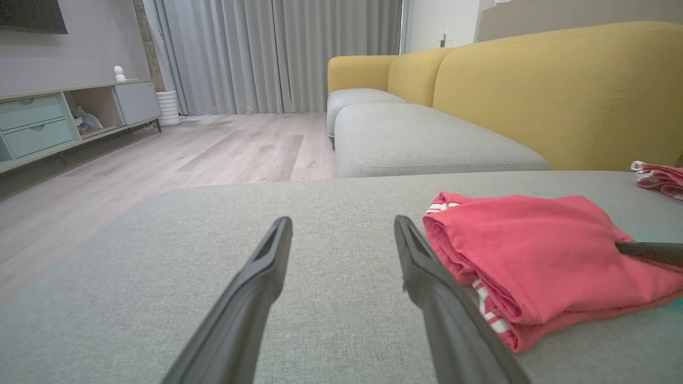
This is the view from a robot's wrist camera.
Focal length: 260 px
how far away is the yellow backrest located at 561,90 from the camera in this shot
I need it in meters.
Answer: 0.694
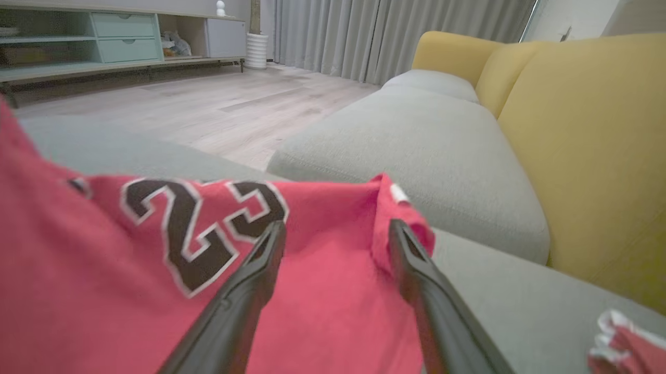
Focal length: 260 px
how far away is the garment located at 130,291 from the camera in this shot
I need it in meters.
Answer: 0.144
